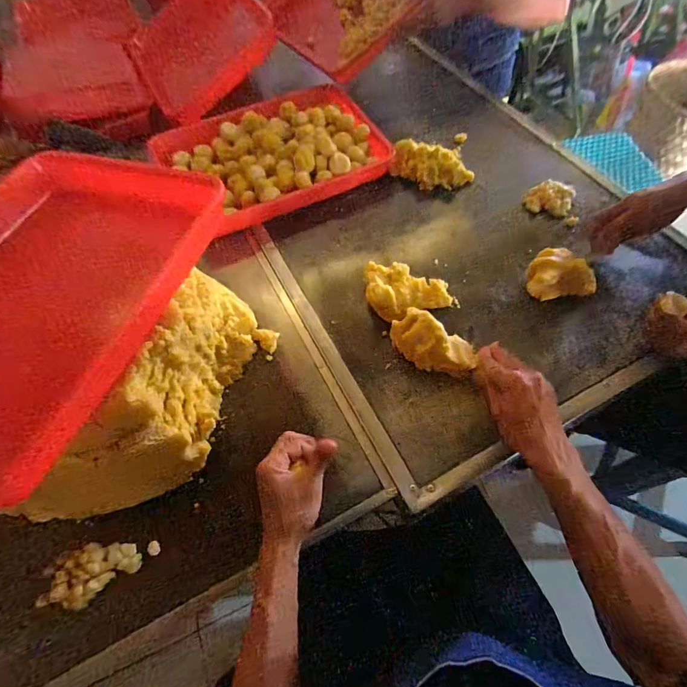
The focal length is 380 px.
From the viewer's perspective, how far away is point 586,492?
37.0 cm

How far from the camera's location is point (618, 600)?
1.100 feet

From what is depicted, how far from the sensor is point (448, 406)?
1.590 ft

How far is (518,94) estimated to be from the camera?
6.003 ft

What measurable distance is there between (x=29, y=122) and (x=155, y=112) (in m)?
0.22

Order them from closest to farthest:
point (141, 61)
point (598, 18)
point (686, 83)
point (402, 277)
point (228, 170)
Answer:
point (402, 277), point (228, 170), point (141, 61), point (686, 83), point (598, 18)

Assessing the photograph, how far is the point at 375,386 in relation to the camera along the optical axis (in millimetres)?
523

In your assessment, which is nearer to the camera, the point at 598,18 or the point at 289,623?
the point at 289,623

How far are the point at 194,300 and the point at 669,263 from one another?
2.315 ft

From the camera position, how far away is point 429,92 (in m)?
0.95

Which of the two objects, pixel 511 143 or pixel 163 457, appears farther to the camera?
pixel 511 143

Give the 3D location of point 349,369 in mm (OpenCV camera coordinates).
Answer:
(11, 42, 547)

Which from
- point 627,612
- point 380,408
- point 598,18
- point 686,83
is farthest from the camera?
point 598,18

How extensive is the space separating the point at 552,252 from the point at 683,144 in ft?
4.30

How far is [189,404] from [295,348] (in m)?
0.16

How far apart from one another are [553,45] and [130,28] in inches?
63.47

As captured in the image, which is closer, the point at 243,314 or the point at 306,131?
the point at 243,314

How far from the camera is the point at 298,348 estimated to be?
0.57 m

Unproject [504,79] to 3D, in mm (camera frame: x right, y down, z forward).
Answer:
(461, -736, 1098)

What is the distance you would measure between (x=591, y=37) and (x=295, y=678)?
2.27 meters

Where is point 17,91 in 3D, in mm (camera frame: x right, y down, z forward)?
(-623, -478, 845)

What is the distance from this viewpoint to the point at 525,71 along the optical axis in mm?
1782

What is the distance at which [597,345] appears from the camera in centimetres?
50.2
